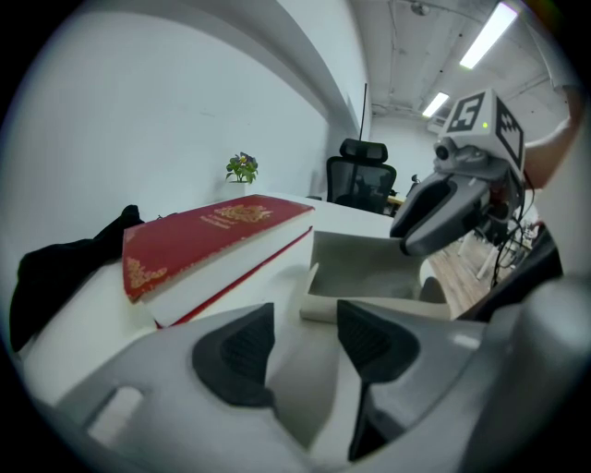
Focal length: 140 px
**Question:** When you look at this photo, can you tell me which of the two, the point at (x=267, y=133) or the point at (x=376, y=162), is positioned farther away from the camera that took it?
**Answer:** The point at (x=376, y=162).

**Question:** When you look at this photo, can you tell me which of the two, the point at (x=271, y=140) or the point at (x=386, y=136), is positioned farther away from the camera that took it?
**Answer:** The point at (x=386, y=136).

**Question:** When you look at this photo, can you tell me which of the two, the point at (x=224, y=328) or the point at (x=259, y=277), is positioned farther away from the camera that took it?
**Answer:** The point at (x=259, y=277).

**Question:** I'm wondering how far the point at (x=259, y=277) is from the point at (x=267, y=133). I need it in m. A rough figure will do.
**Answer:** Around 0.61 meters.

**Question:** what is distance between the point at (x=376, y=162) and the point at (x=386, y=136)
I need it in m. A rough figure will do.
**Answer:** Around 3.64 meters.

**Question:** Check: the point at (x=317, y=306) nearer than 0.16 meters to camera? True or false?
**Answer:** True.

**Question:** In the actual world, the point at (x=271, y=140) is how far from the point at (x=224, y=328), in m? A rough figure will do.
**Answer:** Around 0.69 meters.

